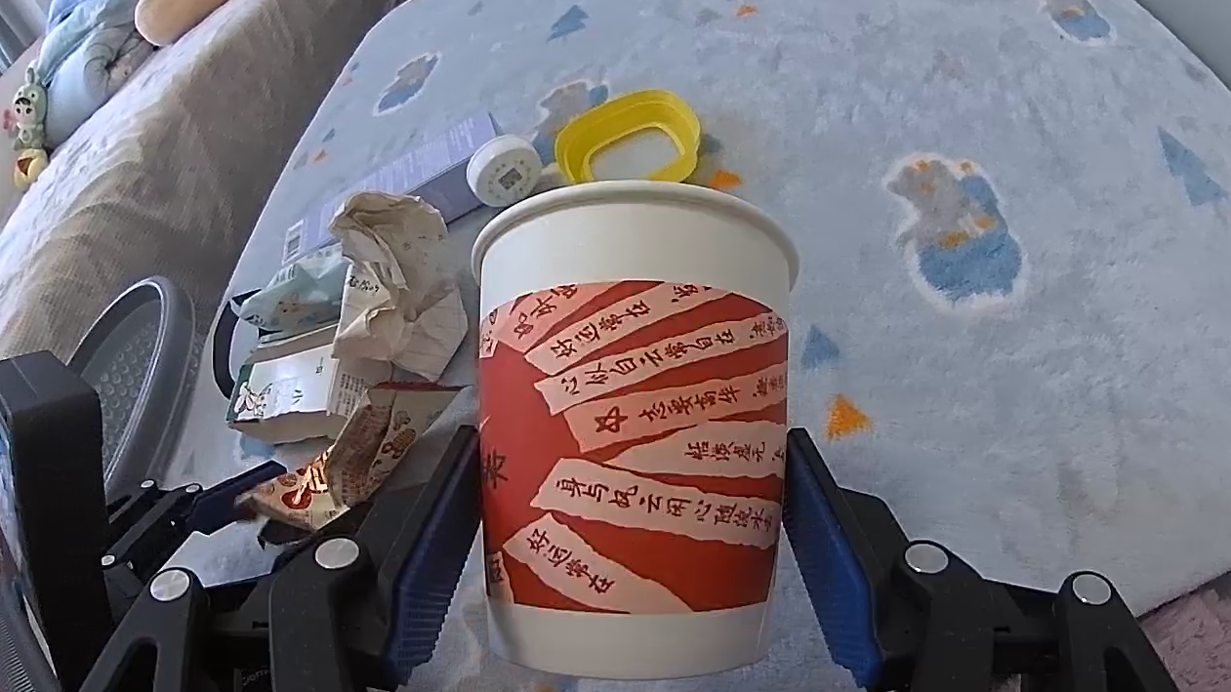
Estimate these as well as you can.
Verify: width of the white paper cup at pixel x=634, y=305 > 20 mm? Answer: Yes.
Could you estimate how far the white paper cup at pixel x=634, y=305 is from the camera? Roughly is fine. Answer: 9 cm.
